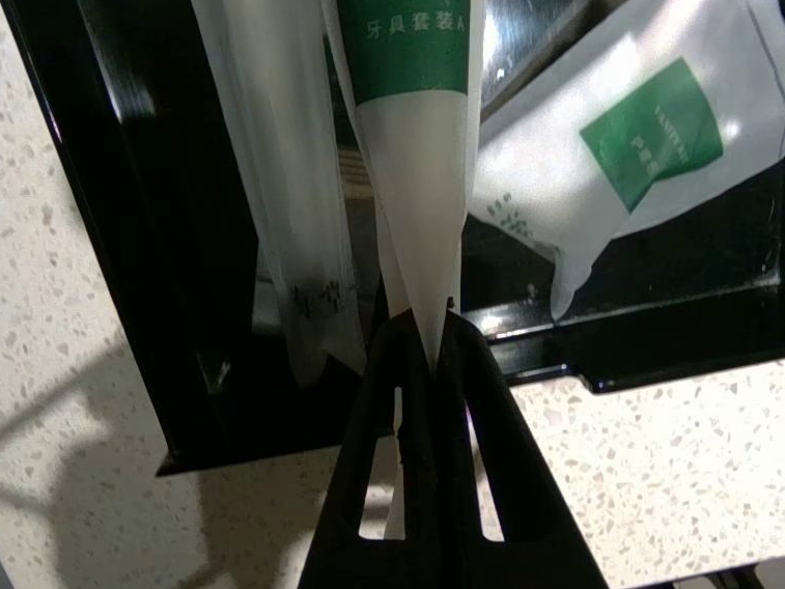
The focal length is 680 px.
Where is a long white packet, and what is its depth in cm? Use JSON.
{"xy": [657, 115], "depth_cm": 16.2}
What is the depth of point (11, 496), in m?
0.255
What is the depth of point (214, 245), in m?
0.215
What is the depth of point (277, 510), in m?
0.257
